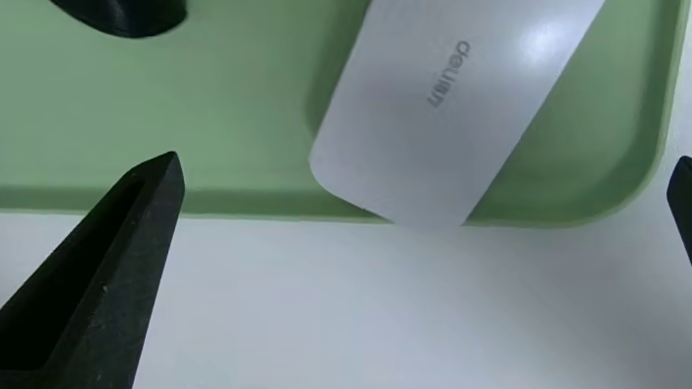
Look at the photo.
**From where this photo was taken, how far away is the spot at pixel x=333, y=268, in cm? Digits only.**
29.0

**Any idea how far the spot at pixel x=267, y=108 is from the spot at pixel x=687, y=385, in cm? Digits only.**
22.5

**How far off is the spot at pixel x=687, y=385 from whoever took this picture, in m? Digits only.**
0.283

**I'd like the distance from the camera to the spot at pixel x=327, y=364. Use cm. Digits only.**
32.5

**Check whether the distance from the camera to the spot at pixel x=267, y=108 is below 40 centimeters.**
Yes.

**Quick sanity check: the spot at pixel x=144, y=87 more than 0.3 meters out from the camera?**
No.

